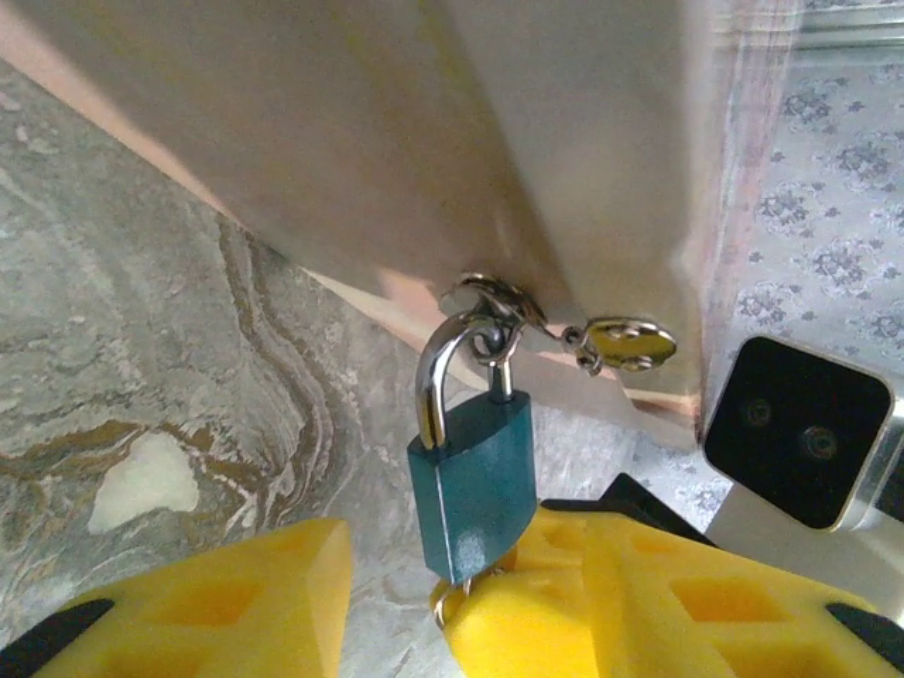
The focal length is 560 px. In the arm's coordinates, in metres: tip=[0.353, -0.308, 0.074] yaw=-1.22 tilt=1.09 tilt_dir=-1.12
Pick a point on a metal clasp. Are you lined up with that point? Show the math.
Metal clasp: pixel (488, 300)
Spot straight below the gripper: (425, 533)
Gap right in the image ≈ 0.017 m
Gap up in the image ≈ 0.038 m
Image right, in the arm's axes = (cos(yaw), sin(yaw)) = (cos(-1.22), sin(-1.22)) = (0.344, -0.939)
Image up, in the arm's axes = (-sin(yaw), cos(yaw)) = (0.939, 0.344)
Move = gap right × image right + gap up × image up = 0.017 × (0.344, -0.939) + 0.038 × (0.939, 0.344) = (0.042, -0.003) m
New position = tip + move = (0.353, -0.308) + (0.042, -0.003) = (0.395, -0.311) m
Length of the move = √(0.042² + (-0.003)²) = 0.042 m
Lined up (within 0.02 m)? 0.042 ≥ 0.02, so no
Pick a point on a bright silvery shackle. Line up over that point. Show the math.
Bright silvery shackle: pixel (435, 370)
Spot straight below the gripper: (425, 533)
Gap right in the image ≈ 0.003 m
Gap up in the image ≈ 0.030 m
Image right, in the arm's axes = (cos(yaw), sin(yaw)) = (cos(-1.22), sin(-1.22)) = (0.344, -0.939)
Image up, in the arm's axes = (-sin(yaw), cos(yaw)) = (0.939, 0.344)
Move = gap right × image right + gap up × image up = 0.003 × (0.344, -0.939) + 0.030 × (0.939, 0.344) = (0.029, 0.008) m
New position = tip + move = (0.353, -0.308) + (0.029, 0.008) = (0.382, -0.300) m
Length of the move = √(0.029² + 0.008²) = 0.030 m
Lined up already (within 0.02 m)? 0.030 ≥ 0.02, so no
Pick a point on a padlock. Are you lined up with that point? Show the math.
Padlock: pixel (473, 480)
Spot straight below the gripper: (425, 533)
Gap right in the image ≈ 0.007 m
Gap up in the image ≈ 0.009 m
Image right, in the arm's axes = (cos(yaw), sin(yaw)) = (cos(-1.22), sin(-1.22)) = (0.344, -0.939)
Image up, in the arm's axes = (-sin(yaw), cos(yaw)) = (0.939, 0.344)
Move = gap right × image right + gap up × image up = 0.007 × (0.344, -0.939) + 0.009 × (0.939, 0.344) = (0.011, -0.003) m
New position = tip + move = (0.353, -0.308) + (0.011, -0.003) = (0.364, -0.311) m
Length of the move = √(0.011² + (-0.003)²) = 0.011 m
Lined up (within 0.02 m)? 0.011 < 0.02, so yes
